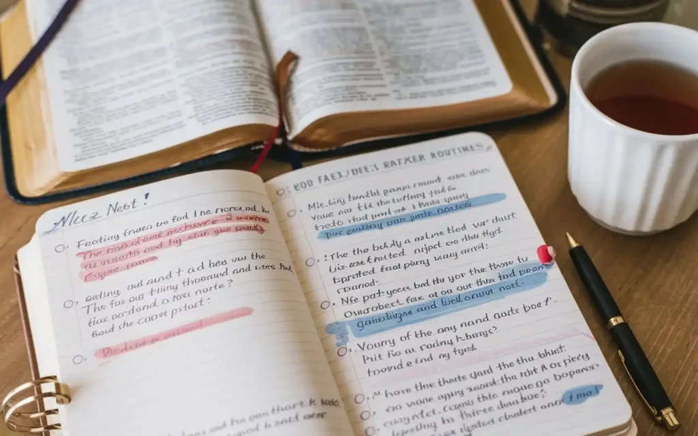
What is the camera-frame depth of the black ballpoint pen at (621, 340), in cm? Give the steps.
Opposite edges: (566, 234), (672, 430)
True size parallel to the image plane ≈ 16.3 cm
Size in pixels = sqrt((672 - 566)^2 + (430 - 234)^2) = 223 px
Focal length ≈ 630 px
Depth = focal length * true size / size in pixels = 630 * 16.3 / 223 = 46.0 cm
